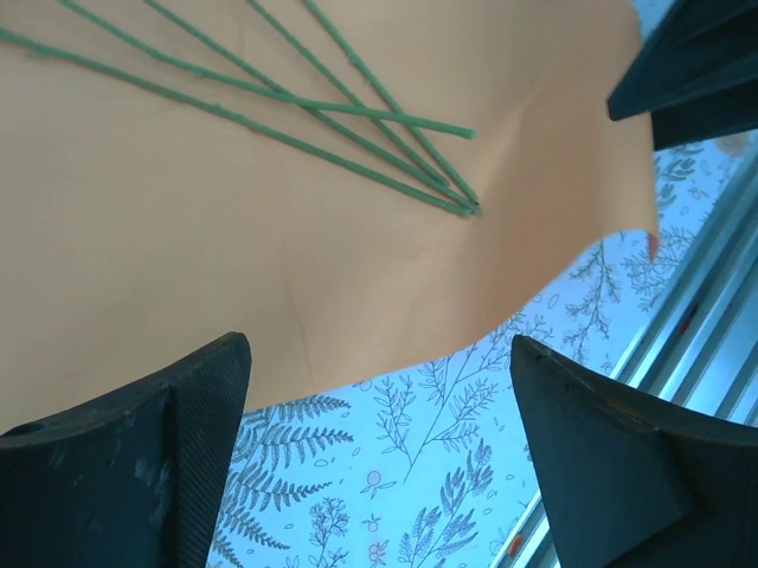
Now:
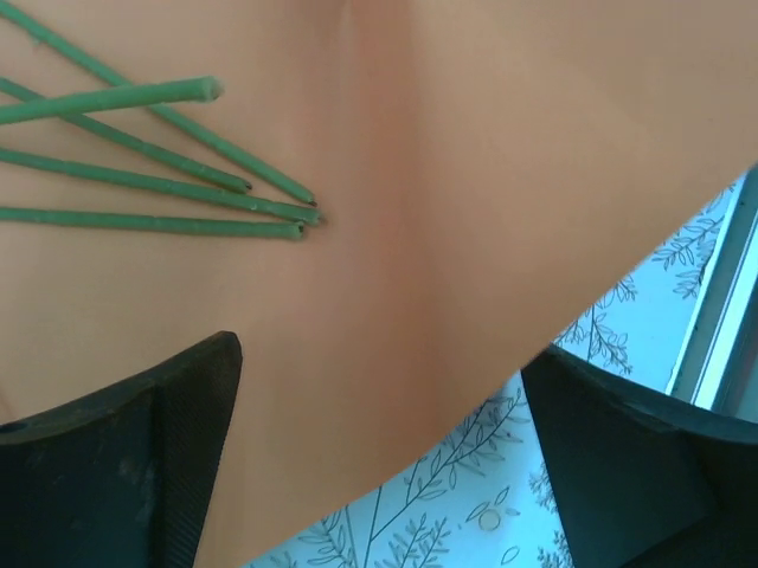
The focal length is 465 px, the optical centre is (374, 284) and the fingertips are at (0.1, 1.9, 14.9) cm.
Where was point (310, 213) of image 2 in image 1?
[476, 207]
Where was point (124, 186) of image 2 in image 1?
[386, 160]
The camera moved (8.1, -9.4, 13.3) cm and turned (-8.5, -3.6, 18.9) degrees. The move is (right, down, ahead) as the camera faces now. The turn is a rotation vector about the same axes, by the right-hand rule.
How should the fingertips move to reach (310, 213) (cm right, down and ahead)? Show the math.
Same point in image 1: (476, 207)
Lens distortion: small
Corrected for the turn = (476, 207) rotated by (8.5, 3.6, -18.9) degrees = (467, 97)
Shift in x = 467 - 310 = 157 px
Pixels from centre = 467 - 374 = 93 px
Depth = (focal length * move right - pixels from centre * move ahead) / shift = (465 * 8.1 - 93 * 13.3) / 157 = (3766.5 - 1236.9) / 157 = 2529.6 / 157 = 16.1 cm
Right of the camera = (x - centre x) * depth / focal length = (310 - 374) * 16.1 / 465 = -2.2 cm
Down from the camera = (y - centre y) * depth / focal length = (213 - 284) * 16.1 / 465 = -2.5 cm
Offset = (right, down, depth) - fingertips = (-2.2, -2.5, 16.1) - (0.1, 1.9, 14.9) = (-2.3, -4.4, 1.2) cm
Is that point where the fingertips would close? no
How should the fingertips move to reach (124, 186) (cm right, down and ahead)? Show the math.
Same point in image 1: (386, 160)
Lens distortion: small
Corrected for the turn = (386, 160) rotated by (8.5, 3.6, -18.9) degrees = (361, 82)
Shift in x = 361 - 124 = 237 px
Pixels from centre = 361 - 374 = -13 px
Depth = (focal length * move right - pixels from centre * move ahead) / shift = (465 * 8.1 - (-13) * 13.3) / 237 = (3766.5 - (-172.9)) / 237 = 3939.4 / 237 = 16.6 cm
Right of the camera = (x - centre x) * depth / focal length = (124 - 374) * 16.6 / 465 = -8.9 cm
Down from the camera = (y - centre y) * depth / focal length = (186 - 284) * 16.6 / 465 = -3.5 cm
Offset = (right, down, depth) - fingertips = (-8.9, -3.5, 16.6) - (0.1, 1.9, 14.9) = (-9.0, -5.4, 1.7) cm
Is that point where the fingertips would close? no
